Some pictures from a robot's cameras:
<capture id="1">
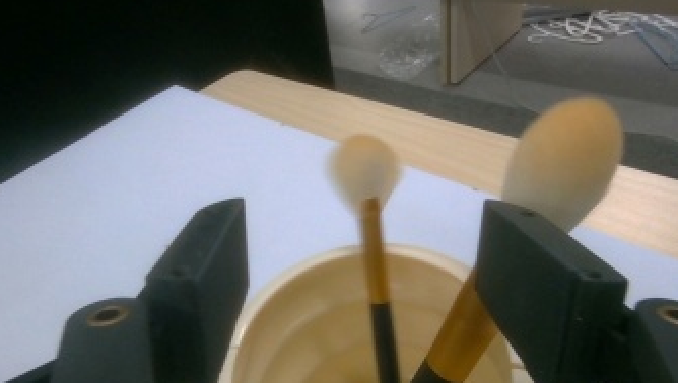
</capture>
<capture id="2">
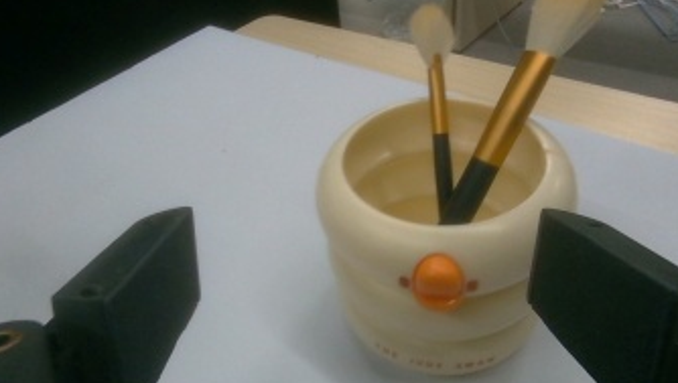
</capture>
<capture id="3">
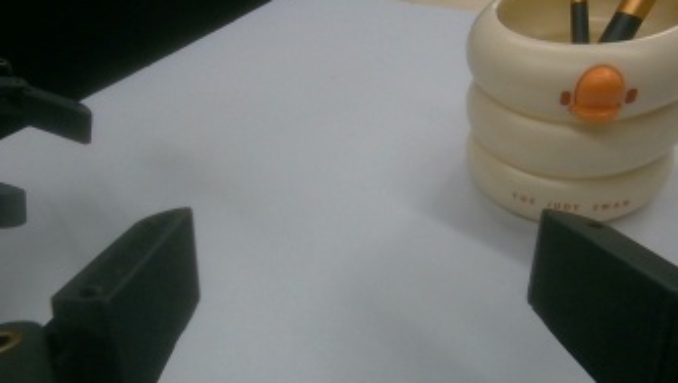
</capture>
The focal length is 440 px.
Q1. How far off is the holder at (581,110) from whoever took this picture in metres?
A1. 0.18

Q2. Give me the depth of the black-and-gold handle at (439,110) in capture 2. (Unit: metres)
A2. 0.20

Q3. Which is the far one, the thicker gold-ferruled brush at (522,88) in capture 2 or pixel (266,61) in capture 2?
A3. pixel (266,61) in capture 2

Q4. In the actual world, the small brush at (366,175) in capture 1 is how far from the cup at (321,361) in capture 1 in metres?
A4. 0.09

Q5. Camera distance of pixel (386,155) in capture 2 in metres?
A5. 0.22

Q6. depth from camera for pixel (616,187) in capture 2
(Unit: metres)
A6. 0.29

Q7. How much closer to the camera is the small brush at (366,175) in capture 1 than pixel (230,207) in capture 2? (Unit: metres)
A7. 0.18

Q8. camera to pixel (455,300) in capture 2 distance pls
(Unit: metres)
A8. 0.15

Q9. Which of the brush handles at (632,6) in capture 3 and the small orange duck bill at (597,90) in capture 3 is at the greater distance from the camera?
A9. brush handles

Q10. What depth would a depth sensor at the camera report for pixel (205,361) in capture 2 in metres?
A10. 0.23

